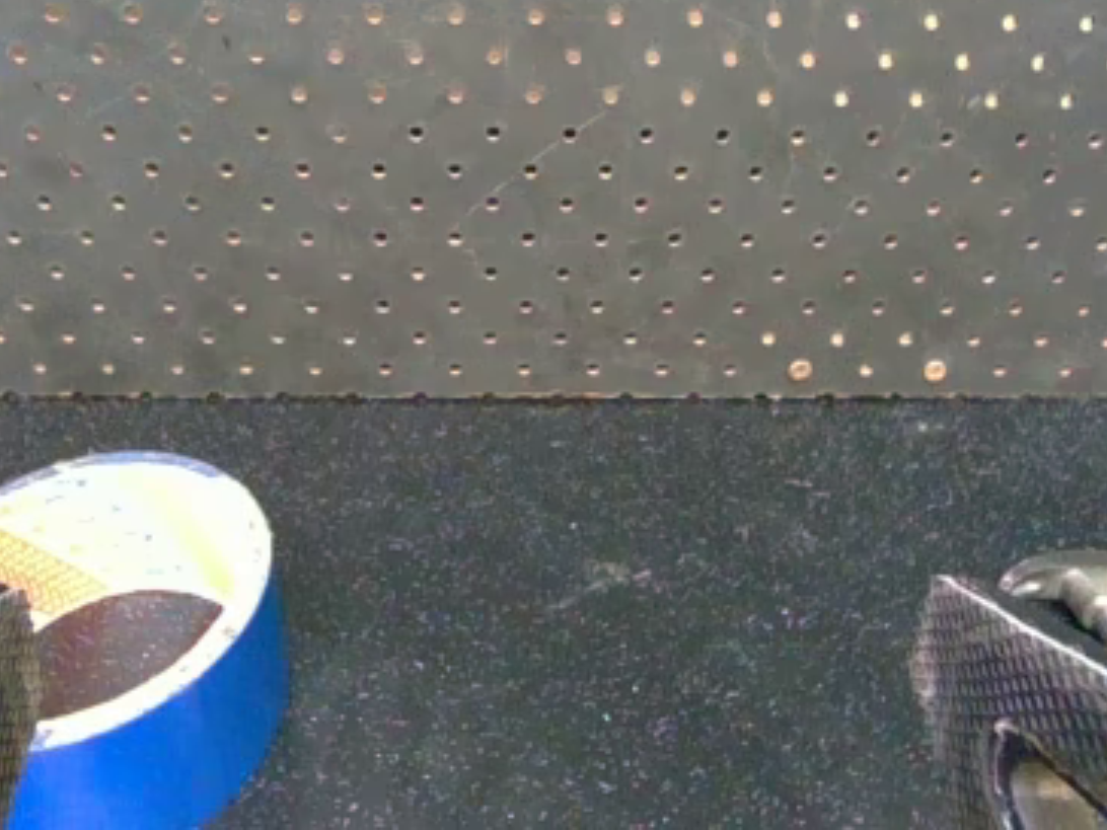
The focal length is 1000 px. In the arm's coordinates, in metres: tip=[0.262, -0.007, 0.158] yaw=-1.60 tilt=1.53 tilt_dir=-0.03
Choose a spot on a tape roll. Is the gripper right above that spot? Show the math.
Tape roll: at (89, 618)
Where the gripper would land: below the picture
Gap right in the picture ≈ -0.113 m
Gap up in the picture ≈ 0.127 m
Picture right, in the arm's axes = (cos(yaw), sin(yaw)) = (cos(-1.60), sin(-1.60)) = (-0.029, -1.000)
Picture up, in the arm's axes = (-sin(yaw), cos(yaw)) = (1.000, -0.029)
Move = gap right × picture right + gap up × picture up = -0.113 × (-0.029, -1.000) + 0.127 × (1.000, -0.029) = (0.130, 0.109) m
Target = tip + move = (0.262, -0.007) + (0.130, 0.109) = (0.392, 0.102) m
Length of the move = √(0.130² + 0.109²) = 0.170 m
Lined up (within 0.02 m)? 0.170 ≥ 0.02, so no
